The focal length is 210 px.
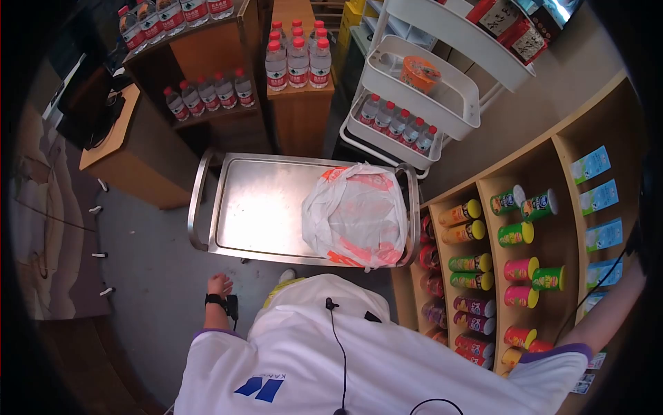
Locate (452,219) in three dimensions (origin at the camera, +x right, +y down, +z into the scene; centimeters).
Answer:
(47.0, 6.2, 73.1)

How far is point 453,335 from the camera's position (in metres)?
0.68

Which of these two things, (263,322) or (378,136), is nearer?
(263,322)

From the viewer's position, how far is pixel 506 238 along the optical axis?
18.17 inches

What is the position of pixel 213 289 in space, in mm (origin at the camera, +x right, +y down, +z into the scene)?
(-329, 238, 487)

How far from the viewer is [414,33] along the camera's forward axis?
0.75 metres

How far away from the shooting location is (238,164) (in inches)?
30.13

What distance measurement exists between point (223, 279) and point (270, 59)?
2.119 ft

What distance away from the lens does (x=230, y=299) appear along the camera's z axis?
1.573 feet

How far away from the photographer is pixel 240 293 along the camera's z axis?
1188 mm

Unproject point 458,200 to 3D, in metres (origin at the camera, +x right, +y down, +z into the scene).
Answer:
(0.490, -0.013, 0.723)

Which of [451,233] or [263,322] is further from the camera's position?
[451,233]

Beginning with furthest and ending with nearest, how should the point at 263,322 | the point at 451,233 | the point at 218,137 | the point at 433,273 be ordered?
the point at 218,137
the point at 433,273
the point at 451,233
the point at 263,322

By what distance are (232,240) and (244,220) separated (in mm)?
83

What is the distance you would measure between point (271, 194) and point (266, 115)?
0.32m

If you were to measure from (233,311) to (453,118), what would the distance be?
34.16 inches

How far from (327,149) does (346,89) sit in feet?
1.07

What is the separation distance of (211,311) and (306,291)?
25.1cm

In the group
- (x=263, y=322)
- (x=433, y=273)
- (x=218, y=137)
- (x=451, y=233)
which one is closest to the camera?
(x=263, y=322)

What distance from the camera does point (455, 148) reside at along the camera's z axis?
1.07 meters

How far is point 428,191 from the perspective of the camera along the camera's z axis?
1.66m

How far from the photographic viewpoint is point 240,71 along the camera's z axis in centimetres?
53.0

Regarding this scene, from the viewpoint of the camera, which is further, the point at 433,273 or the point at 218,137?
the point at 218,137
